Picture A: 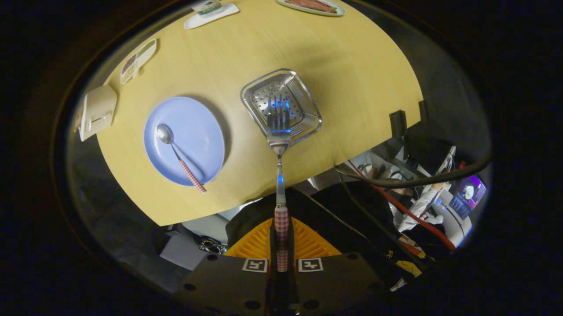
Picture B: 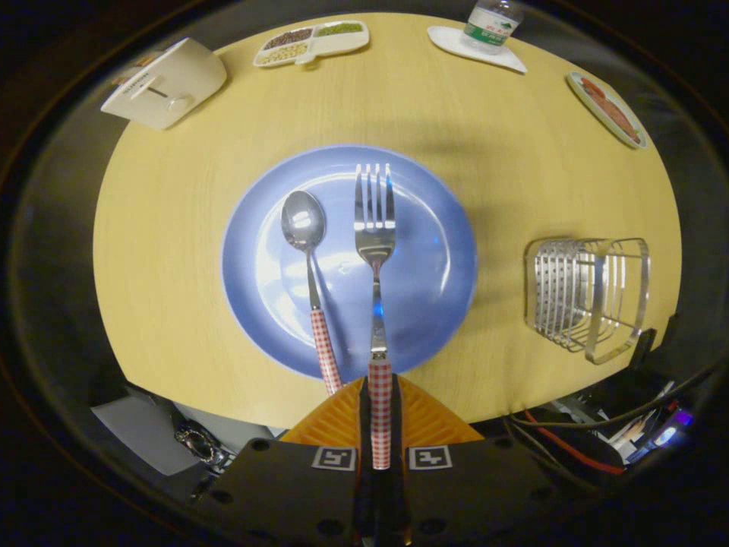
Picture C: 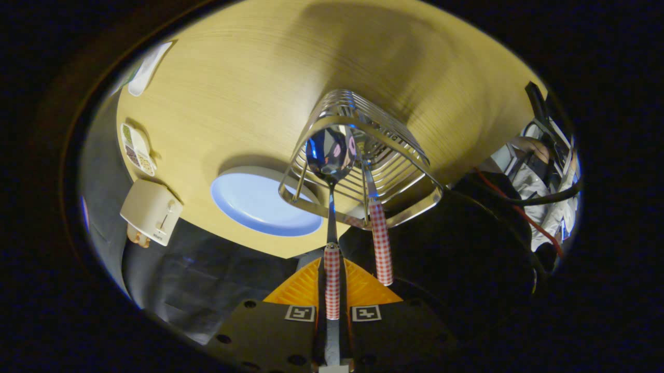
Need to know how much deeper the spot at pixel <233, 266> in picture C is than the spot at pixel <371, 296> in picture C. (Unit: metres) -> 0.647
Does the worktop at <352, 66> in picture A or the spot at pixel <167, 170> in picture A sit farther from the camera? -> spot at pixel <167, 170> in picture A
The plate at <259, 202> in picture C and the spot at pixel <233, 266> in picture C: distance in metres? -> 0.742
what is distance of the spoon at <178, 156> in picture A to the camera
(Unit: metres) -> 0.247
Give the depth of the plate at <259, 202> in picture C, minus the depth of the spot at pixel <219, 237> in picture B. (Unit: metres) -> 0.082
